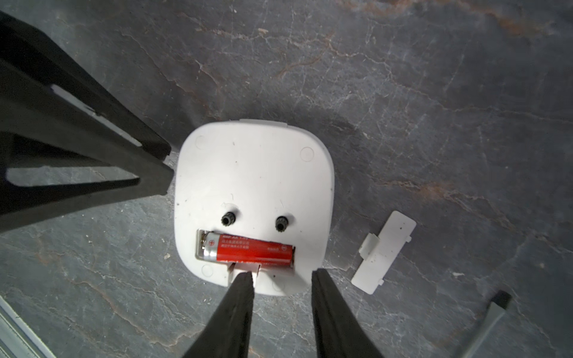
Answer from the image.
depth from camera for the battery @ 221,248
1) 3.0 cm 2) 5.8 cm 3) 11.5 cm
3
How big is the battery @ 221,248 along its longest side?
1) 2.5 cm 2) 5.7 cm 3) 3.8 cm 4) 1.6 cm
2
